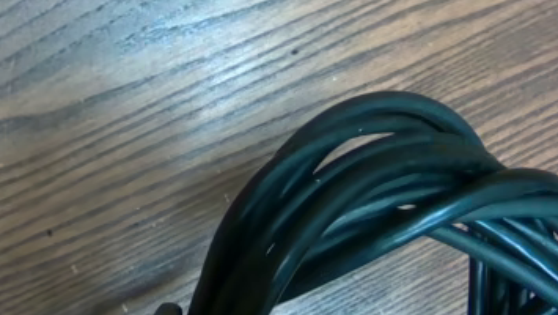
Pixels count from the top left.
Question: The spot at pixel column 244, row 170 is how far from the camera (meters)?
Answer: 0.186

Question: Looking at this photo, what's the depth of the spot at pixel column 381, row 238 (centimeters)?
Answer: 9.3

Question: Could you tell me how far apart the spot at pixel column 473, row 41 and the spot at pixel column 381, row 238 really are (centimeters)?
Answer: 14.0

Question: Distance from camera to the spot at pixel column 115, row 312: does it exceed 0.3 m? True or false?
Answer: False

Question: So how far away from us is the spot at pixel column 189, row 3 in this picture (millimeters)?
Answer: 176

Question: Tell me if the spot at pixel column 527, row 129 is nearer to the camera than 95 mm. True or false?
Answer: False

